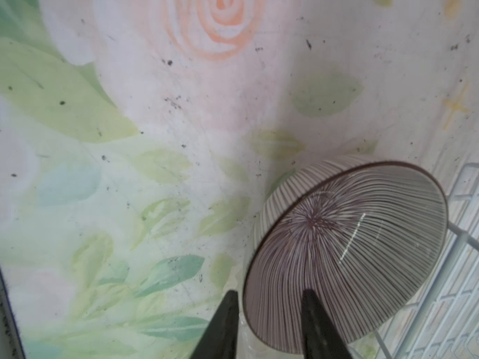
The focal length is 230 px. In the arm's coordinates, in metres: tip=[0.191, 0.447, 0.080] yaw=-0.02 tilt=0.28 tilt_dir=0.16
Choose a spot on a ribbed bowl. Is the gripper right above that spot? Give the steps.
Ribbed bowl: pixel (371, 256)
Going straight down, the gripper lands at: (240, 212)
Error right in the picture ≈ 0.080 m
Error up in the picture ≈ -0.025 m
Picture right, in the arm's axes = (cos(yaw), sin(yaw)) = (cos(-0.02), sin(-0.02)) = (1.000, -0.020)
Picture up, in the arm's axes = (-sin(yaw), cos(yaw)) = (0.020, 1.000)
Move = error right · picture right + error up · picture up = 0.080 · (1.000, -0.020) + (-0.025) · (0.020, 1.000) = (0.080, -0.027) m
Goal = tip + move = (0.191, 0.447) + (0.080, -0.027) = (0.271, 0.420) m
Distance to move = √(0.080² + (-0.027)²) = 0.084 m
Lined up (within 0.02 m)? 0.084 ≥ 0.02, so no
